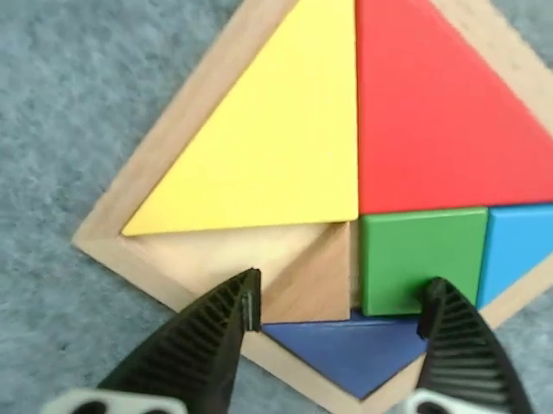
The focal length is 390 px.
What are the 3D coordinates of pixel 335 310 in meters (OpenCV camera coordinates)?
(0.015, 0.032, 0.120)

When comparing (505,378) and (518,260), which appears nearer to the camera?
(505,378)

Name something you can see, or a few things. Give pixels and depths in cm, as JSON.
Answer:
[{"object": "red triangle", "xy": [441, 113], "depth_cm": 9.6}, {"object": "green square", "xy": [423, 263], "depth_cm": 11.3}, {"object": "dark blue triangle", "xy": [346, 354], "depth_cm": 12.7}, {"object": "light blue pc", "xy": [518, 250], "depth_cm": 11.1}]

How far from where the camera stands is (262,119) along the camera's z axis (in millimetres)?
98

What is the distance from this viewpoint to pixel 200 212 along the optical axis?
108 millimetres

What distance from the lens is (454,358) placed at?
0.08 meters

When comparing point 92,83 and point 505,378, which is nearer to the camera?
point 505,378

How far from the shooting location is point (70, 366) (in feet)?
0.46

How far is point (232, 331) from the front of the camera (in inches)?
3.94

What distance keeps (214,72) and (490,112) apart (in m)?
0.07

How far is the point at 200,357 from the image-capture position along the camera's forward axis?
8.7 cm

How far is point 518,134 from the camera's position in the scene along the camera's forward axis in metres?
0.10

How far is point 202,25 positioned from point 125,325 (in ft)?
0.33

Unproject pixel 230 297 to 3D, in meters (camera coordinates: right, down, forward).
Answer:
(-0.015, 0.025, 0.107)

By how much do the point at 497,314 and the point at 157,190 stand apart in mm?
108

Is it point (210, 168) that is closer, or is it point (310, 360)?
point (210, 168)

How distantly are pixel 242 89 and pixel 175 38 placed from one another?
2.3cm

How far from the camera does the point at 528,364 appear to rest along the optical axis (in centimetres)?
13.8
